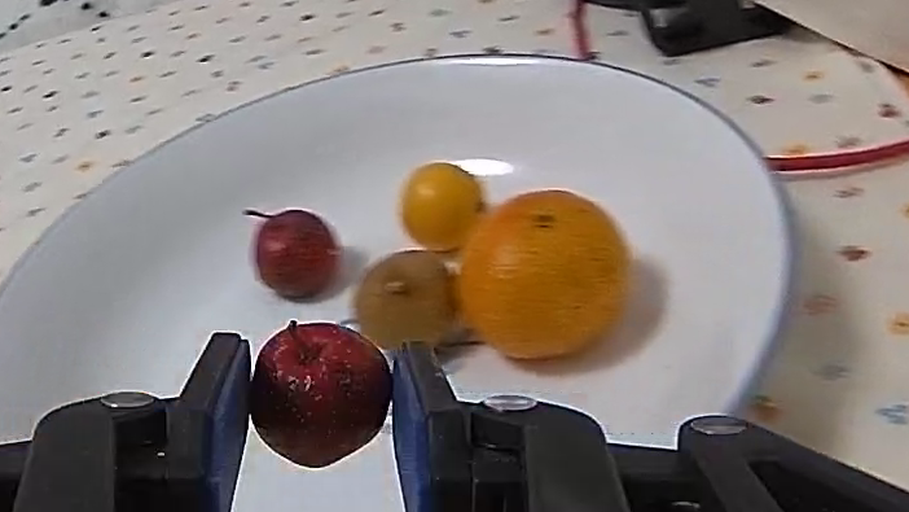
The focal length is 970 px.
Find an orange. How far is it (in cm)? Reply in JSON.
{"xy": [547, 263], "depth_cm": 21.3}
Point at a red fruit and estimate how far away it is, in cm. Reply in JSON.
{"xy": [324, 385], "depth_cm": 12.3}
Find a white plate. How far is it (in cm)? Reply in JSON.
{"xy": [144, 268], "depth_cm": 28.4}
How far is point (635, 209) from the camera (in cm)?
25.2
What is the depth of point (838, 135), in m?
0.27
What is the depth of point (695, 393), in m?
0.18
